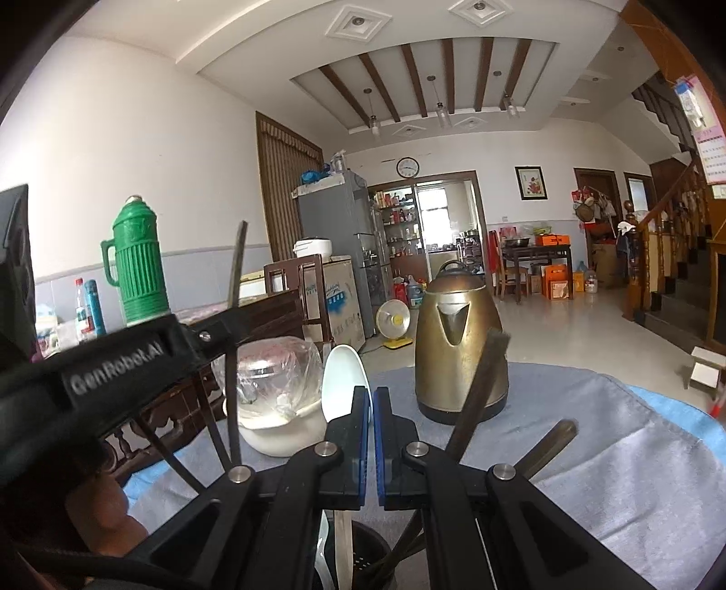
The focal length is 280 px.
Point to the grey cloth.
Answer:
(613, 454)

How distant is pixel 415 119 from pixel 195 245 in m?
3.238

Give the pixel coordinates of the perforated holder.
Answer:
[365, 563]

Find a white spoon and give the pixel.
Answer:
(344, 379)

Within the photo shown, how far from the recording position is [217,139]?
1.596m

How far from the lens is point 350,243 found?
2.697 meters

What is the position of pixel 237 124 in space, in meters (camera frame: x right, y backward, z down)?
(-1.126, -1.794, -1.699)

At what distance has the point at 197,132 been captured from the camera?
54.35 inches

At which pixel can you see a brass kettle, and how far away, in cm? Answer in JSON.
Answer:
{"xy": [458, 344], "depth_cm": 35.5}

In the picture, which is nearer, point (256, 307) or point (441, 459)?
point (441, 459)

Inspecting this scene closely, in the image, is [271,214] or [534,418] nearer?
[534,418]

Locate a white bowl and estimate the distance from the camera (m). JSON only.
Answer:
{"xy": [276, 431], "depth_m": 0.318}

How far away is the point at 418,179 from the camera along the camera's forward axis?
3951 mm

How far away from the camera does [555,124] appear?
2.926 meters

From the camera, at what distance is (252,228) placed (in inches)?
82.04

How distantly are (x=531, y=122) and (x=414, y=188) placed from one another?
7.494ft

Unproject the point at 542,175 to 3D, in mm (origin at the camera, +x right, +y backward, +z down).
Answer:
(2771, -3328, -2270)

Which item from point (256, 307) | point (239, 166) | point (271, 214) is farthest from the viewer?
point (271, 214)

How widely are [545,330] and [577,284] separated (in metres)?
1.879

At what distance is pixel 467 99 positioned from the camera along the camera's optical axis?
256.0cm

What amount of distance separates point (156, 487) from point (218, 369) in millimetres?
222

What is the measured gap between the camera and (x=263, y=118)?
84.11 inches
